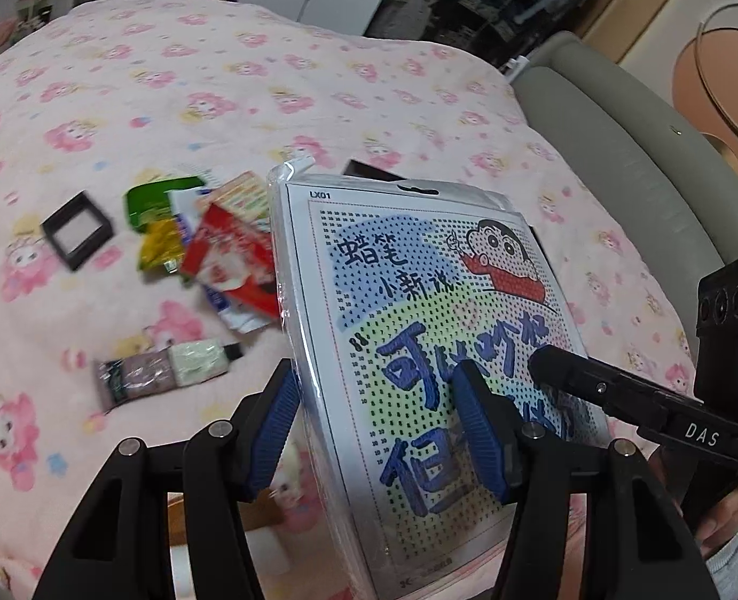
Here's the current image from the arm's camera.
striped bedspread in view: no
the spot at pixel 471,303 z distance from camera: 14.2 centimetres
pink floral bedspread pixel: 164,94
